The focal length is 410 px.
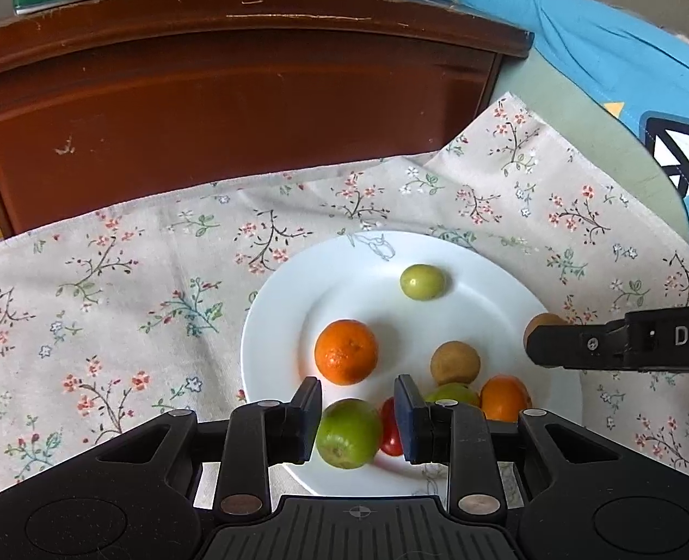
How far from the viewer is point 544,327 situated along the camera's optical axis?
0.17 meters

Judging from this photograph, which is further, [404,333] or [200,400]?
[404,333]

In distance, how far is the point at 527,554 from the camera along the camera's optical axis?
4.6cm

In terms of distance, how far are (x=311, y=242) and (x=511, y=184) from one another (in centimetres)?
21.1

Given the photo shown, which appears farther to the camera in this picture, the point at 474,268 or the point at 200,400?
the point at 474,268

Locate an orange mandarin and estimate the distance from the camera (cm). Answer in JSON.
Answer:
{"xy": [345, 352], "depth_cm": 19.5}

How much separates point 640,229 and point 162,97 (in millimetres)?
367

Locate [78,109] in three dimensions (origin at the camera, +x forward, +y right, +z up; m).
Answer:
(0.203, -0.172, 0.110)

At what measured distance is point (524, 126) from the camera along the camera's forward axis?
0.32 meters

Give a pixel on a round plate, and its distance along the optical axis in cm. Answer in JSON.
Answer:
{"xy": [279, 341], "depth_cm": 21.4}

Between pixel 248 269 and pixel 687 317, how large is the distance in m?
0.24

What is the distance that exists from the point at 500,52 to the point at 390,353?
0.28m

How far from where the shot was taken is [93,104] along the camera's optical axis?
208 mm

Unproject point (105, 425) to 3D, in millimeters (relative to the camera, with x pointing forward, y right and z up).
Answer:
(172, -123, -73)

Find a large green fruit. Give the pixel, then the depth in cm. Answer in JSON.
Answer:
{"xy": [348, 433], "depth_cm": 15.8}

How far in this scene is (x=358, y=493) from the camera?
6.37 inches

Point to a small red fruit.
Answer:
[391, 427]

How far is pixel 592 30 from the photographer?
0.829 ft

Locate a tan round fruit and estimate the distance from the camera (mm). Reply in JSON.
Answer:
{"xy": [454, 362], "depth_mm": 205}

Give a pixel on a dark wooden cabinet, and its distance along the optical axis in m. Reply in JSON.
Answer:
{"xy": [230, 108], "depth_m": 0.263}

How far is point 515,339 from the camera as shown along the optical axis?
0.25m

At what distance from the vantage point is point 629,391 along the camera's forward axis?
0.23 m

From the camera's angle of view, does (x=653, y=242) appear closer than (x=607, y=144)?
Yes
